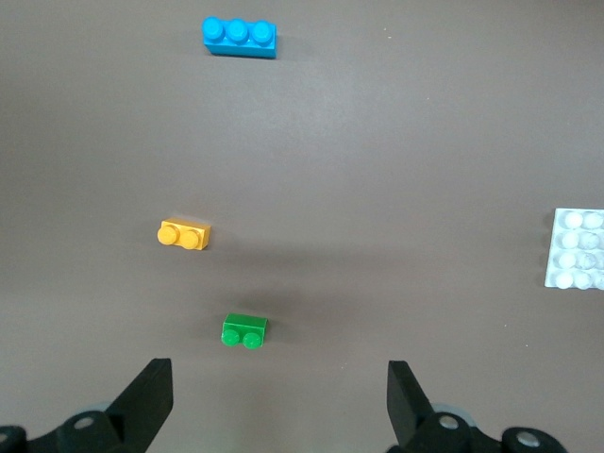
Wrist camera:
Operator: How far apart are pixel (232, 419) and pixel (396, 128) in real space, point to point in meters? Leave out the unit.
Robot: 0.542
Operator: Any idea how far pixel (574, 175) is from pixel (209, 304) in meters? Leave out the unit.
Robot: 0.600
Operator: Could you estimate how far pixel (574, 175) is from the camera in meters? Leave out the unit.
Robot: 0.556
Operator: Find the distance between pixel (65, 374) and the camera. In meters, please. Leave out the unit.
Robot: 0.595
